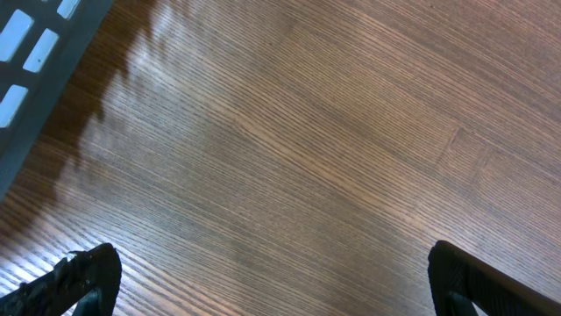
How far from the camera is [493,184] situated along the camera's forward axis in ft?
0.807

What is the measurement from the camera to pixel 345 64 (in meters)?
0.234

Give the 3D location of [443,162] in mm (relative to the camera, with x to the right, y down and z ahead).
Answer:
(139, 3, 242)

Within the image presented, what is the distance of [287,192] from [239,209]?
4.1cm

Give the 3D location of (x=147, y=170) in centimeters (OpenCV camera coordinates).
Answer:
(-10.3, 0.9, 21.9)

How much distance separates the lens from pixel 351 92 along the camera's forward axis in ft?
0.769

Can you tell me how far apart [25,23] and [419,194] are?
28.4 cm

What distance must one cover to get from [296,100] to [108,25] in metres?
0.156

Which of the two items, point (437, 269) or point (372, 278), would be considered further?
point (372, 278)

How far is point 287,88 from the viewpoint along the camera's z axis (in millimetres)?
229

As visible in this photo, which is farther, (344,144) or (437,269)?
(344,144)

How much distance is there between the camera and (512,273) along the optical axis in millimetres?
247

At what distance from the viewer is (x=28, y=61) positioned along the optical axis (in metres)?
0.158

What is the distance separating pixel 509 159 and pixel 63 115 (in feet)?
1.211

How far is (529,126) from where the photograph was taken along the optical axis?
0.818 feet

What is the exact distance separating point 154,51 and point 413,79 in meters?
0.212

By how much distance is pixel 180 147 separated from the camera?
0.221 m

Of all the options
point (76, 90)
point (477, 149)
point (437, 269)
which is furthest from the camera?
point (477, 149)

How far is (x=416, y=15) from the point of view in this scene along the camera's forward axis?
0.787 ft

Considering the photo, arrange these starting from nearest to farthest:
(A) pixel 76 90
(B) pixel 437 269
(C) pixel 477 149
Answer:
(B) pixel 437 269, (A) pixel 76 90, (C) pixel 477 149

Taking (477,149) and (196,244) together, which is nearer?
(196,244)

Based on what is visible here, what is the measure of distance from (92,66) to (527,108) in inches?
14.36

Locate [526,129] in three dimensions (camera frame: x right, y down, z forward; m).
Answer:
(0.217, -0.026, 0.249)
